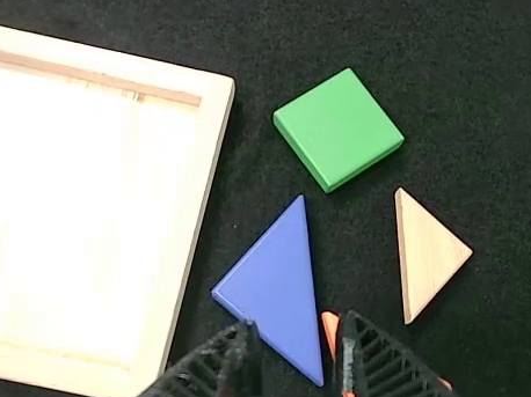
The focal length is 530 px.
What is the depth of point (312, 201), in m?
0.20
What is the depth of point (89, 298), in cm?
17.7
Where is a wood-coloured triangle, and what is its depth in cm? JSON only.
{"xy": [424, 255], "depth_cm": 18.6}
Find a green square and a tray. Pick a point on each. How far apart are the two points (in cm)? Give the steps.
Green square: pixel (339, 127), depth ≈ 19.2 cm
Tray: pixel (196, 218), depth ≈ 18.5 cm
Offset in the image plane ≈ 6.1 cm
Depth offset = 19.2 - 18.5 = 0.7 cm
Straight-line distance = √(offset in the image plane² + depth offset²) = √(6.1² + 0.7²) = 6.1 cm
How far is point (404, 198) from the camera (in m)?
0.19
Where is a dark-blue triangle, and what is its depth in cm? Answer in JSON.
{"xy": [277, 286], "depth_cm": 17.7}
